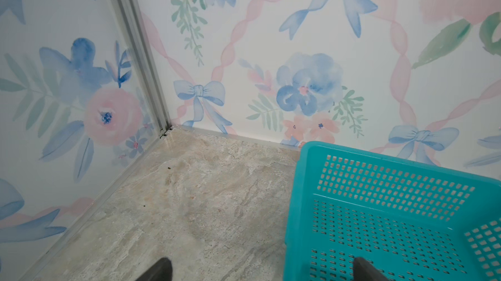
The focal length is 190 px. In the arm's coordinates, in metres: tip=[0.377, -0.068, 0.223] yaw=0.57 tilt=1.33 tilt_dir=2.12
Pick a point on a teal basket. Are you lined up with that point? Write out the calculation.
Teal basket: pixel (438, 225)
Spot straight below the gripper: below the picture
Error right in the picture ~ 0.353 m
Error up in the picture ~ 0.154 m
Picture right, in the arm's axes = (cos(yaw), sin(yaw)) = (cos(0.57), sin(0.57)) = (0.842, 0.540)
Picture up, in the arm's axes = (-sin(yaw), cos(yaw)) = (-0.540, 0.842)
Move = error right * picture right + error up * picture up = 0.353 * (0.842, 0.540) + 0.154 * (-0.540, 0.842) = (0.214, 0.320) m
Goal = tip + move = (0.377, -0.068) + (0.214, 0.320) = (0.591, 0.252) m
Length of the move = sqrt(0.214**2 + 0.320**2) = 0.385 m
Lined up (within 0.02 m)? 0.385 >= 0.02, so no
